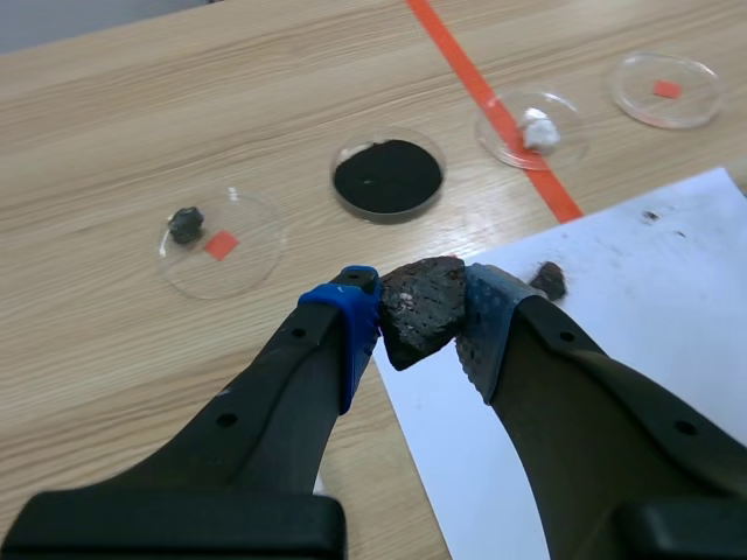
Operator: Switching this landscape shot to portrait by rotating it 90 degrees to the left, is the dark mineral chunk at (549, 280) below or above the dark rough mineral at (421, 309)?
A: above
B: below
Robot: A
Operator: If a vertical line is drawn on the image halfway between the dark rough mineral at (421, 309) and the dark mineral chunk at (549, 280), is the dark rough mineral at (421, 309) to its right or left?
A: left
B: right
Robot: A
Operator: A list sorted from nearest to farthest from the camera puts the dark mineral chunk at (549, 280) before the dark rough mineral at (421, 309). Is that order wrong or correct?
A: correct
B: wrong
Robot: B
